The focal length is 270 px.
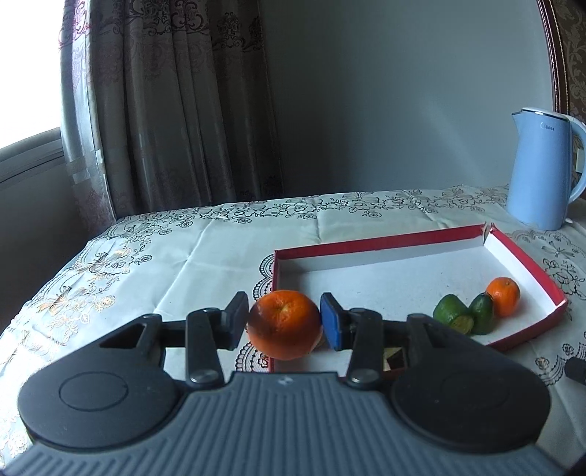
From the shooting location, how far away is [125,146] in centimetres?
61.0

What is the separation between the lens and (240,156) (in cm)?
113.3

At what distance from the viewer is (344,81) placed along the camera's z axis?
0.998m

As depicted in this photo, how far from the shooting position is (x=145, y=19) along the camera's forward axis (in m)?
0.560

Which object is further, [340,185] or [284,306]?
[340,185]

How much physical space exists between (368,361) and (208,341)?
4.8cm

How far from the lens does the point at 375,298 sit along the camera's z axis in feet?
0.909

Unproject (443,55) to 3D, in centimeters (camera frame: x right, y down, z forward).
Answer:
(60.3, -67.3, 74.5)

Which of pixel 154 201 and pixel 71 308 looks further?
pixel 154 201

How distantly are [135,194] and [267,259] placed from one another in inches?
19.82

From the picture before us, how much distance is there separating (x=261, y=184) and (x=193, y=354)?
1223mm

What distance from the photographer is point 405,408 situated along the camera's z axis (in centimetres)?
4.5

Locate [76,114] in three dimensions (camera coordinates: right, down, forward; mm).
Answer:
(-557, -314, 519)

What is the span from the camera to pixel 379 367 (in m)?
0.064

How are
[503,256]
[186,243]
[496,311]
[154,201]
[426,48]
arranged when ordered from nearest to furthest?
[496,311] < [503,256] < [186,243] < [154,201] < [426,48]

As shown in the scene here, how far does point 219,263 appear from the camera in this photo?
0.380 m

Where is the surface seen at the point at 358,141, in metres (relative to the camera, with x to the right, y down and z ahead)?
(0.309, -0.384, 1.085)

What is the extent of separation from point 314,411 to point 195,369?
34 millimetres

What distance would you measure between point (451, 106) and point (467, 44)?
0.280 m

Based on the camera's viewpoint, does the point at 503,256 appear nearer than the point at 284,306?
No

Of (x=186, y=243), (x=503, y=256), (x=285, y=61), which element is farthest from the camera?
(x=285, y=61)

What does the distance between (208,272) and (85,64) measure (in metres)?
0.641

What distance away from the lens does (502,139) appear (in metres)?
0.747
